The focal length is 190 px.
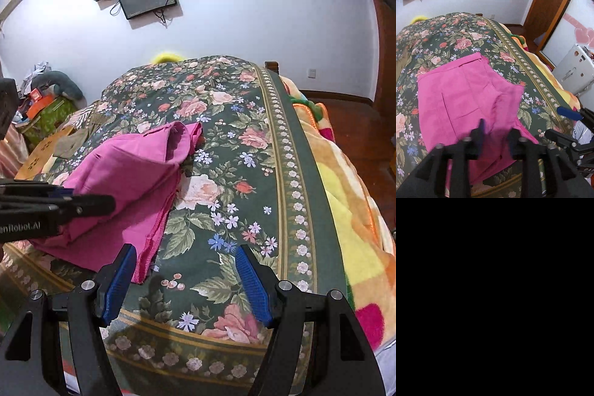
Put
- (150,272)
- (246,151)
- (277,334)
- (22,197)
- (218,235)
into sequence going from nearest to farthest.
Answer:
1. (277,334)
2. (22,197)
3. (150,272)
4. (218,235)
5. (246,151)

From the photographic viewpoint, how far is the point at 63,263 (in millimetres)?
143

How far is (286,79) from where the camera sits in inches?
15.44

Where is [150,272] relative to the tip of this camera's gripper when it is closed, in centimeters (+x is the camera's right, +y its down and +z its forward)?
(-3.1, 2.4, 1.9)

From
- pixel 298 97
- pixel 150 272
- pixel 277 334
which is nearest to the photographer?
pixel 277 334

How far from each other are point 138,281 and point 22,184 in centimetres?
14.1

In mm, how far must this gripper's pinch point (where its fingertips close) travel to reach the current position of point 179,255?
36

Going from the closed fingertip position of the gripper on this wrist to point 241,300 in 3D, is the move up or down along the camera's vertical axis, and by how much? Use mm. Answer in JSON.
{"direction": "down", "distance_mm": 41}

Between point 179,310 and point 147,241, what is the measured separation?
0.07 meters

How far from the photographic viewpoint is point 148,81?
610mm

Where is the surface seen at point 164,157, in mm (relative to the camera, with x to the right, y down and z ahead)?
(-38, -47, 213)

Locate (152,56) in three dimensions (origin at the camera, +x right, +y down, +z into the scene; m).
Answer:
(-0.338, -1.160, 1.179)

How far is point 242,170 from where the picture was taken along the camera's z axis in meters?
0.24

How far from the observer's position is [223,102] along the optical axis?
365 mm

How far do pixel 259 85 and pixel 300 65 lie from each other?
4.591 ft

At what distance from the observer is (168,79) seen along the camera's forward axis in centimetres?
59.0

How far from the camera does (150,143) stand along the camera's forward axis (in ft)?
0.74

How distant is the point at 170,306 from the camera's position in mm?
120

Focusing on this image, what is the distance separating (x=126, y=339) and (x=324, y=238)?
0.636ft

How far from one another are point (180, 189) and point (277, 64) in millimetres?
952

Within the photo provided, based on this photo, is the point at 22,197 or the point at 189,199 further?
the point at 189,199

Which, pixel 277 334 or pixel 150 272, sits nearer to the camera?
pixel 277 334

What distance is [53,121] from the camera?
1.16 metres

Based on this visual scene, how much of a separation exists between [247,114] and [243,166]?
149 millimetres

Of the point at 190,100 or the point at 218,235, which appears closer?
the point at 218,235

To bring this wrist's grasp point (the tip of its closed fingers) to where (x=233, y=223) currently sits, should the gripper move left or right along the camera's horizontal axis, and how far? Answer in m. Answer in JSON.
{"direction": "right", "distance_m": 0.045}

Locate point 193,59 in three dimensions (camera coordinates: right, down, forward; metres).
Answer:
(-0.007, -0.616, 0.673)
